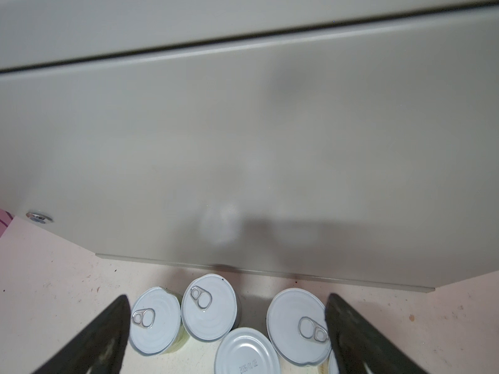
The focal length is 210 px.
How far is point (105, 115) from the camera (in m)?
0.10
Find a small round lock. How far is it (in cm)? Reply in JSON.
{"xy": [35, 217], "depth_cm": 25.2}
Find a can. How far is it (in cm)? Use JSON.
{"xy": [210, 299], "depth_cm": 28.1}
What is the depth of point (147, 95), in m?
0.09
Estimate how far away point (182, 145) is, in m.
0.12
